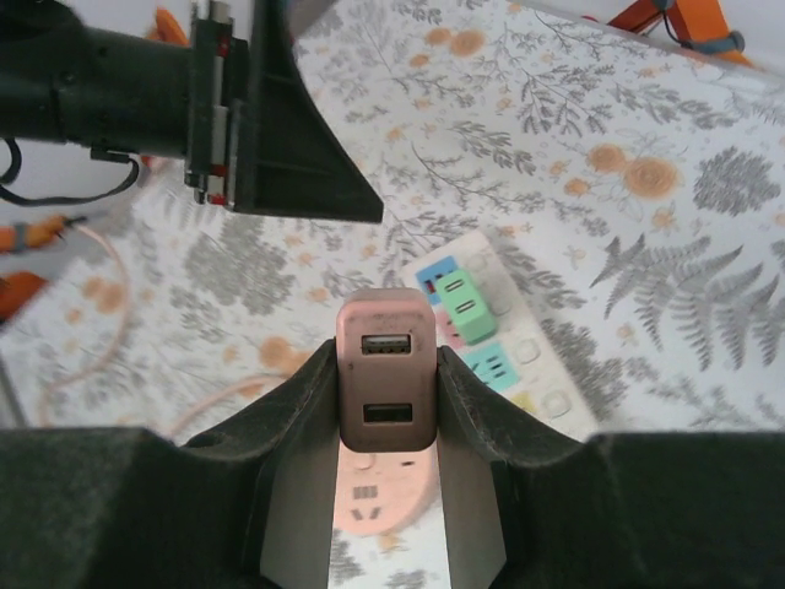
Is the teal plug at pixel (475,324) under 0.01m wide?

No.

Relative to the photo, should the round pink socket be pushed down or up so it arrives at the teal plug?

Up.

